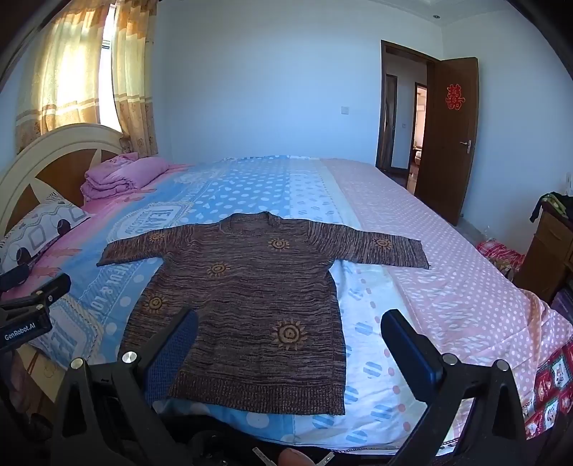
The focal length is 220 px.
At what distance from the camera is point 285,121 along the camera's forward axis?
213.7cm

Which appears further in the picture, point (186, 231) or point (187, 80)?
point (187, 80)

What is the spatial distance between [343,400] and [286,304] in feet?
0.65

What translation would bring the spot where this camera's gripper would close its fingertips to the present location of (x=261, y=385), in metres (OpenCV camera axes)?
(-0.041, 0.162, 0.140)

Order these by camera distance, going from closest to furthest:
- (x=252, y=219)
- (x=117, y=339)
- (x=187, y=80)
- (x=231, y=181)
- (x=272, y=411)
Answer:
(x=272, y=411) → (x=117, y=339) → (x=252, y=219) → (x=231, y=181) → (x=187, y=80)

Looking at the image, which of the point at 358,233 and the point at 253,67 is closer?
the point at 358,233

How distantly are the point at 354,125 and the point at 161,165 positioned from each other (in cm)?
203.8

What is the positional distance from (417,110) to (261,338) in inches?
188.08

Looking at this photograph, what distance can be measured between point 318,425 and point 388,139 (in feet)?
14.19

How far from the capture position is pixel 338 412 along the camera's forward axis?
232 mm

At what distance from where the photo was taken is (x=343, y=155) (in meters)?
2.35

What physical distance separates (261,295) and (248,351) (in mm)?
119

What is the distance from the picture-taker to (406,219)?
690 millimetres

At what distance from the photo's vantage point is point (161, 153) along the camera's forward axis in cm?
191.1

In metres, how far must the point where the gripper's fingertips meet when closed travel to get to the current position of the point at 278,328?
0.24

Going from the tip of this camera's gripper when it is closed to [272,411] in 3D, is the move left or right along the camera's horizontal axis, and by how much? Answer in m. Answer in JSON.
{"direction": "left", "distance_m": 0.025}

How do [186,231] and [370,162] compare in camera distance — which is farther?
[370,162]

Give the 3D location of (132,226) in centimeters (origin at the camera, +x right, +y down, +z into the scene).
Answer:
(-56.7, -7.6, 64.1)

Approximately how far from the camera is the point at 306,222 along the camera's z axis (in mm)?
634

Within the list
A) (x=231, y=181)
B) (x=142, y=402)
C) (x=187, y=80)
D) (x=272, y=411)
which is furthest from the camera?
(x=187, y=80)

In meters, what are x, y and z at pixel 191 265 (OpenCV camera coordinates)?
(-0.229, 0.043, 0.476)

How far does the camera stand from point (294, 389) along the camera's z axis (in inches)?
10.49

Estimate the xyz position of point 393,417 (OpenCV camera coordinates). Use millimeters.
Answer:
(150, 244, 219)

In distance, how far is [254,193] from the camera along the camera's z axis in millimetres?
865

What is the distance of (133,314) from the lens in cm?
34.6

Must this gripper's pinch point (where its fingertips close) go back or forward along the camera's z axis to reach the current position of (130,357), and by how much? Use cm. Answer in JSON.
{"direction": "back", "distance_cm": 7.0}

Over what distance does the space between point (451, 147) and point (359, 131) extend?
113.2 centimetres
